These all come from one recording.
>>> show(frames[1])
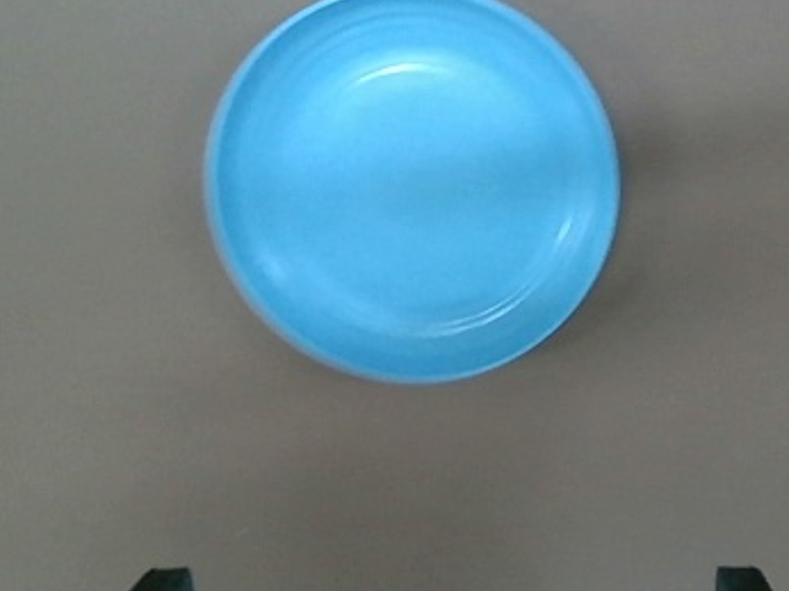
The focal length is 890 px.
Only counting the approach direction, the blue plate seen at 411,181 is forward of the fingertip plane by 11 inches.
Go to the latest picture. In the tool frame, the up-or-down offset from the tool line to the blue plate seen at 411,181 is 3 inches up.
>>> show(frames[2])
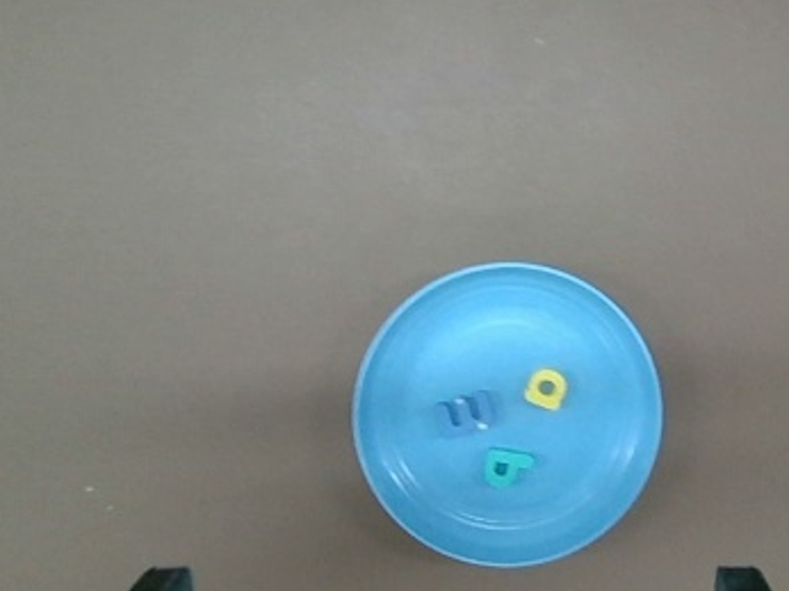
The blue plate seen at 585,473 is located 17 inches from the end effector's fingertips.
